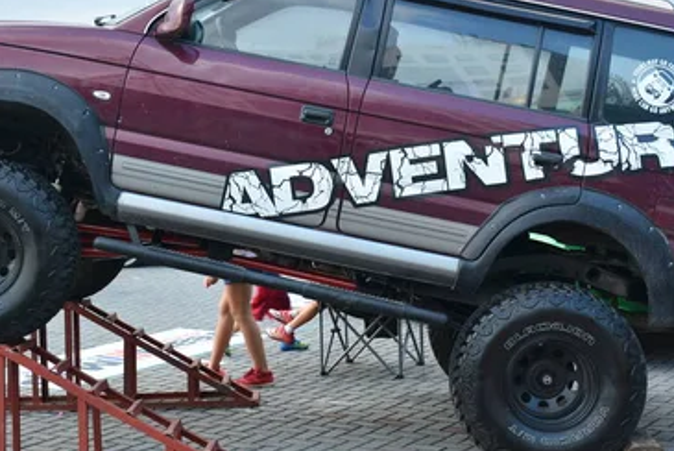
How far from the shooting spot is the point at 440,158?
6574 mm

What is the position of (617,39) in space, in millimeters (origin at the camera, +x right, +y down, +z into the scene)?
(1470, -973, 6816)

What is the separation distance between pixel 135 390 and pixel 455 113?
3149mm

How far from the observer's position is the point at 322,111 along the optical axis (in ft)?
21.4

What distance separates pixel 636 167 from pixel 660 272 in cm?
55

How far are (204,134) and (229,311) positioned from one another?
2773 millimetres

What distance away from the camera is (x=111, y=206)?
6.48 meters

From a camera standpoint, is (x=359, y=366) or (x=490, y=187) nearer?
(x=490, y=187)

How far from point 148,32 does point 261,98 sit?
703 mm

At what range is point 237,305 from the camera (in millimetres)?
8938

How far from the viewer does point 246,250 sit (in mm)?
6949

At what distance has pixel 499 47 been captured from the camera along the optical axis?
266 inches

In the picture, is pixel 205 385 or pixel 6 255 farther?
pixel 205 385

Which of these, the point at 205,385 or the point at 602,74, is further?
the point at 205,385

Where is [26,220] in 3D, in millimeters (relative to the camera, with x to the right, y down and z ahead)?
(-1527, -23, 6345)

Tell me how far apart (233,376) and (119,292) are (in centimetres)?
535

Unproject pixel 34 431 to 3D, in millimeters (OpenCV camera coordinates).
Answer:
(-1833, 1246, 7816)

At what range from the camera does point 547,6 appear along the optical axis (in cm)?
675

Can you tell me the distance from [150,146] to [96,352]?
4.64 metres

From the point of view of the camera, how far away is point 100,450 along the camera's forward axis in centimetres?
688

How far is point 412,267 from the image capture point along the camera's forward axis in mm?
6588
